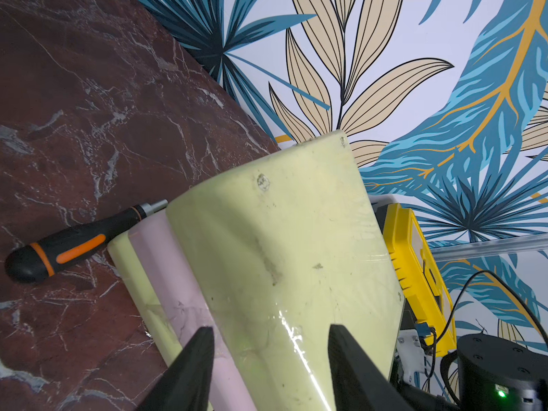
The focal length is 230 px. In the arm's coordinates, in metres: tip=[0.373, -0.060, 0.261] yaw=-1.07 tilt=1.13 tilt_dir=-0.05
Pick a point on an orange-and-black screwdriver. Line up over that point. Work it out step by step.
Orange-and-black screwdriver: at (48, 256)
Going straight down, the gripper lands at: (103, 321)
Gap right in the image ≈ -0.062 m
Gap up in the image ≈ 0.051 m
Image right, in the arm's axes = (cos(yaw), sin(yaw)) = (cos(-1.07), sin(-1.07)) = (0.480, -0.877)
Image up, in the arm's axes = (-sin(yaw), cos(yaw)) = (0.877, 0.480)
Move = gap right * image right + gap up * image up = -0.062 * (0.480, -0.877) + 0.051 * (0.877, 0.480) = (0.015, 0.079) m
Target = tip + move = (0.373, -0.060) + (0.015, 0.079) = (0.388, 0.019) m
Length of the move = sqrt(0.015^2 + 0.079^2) = 0.080 m
Already lined up (within 0.02 m)? 0.080 >= 0.02, so no
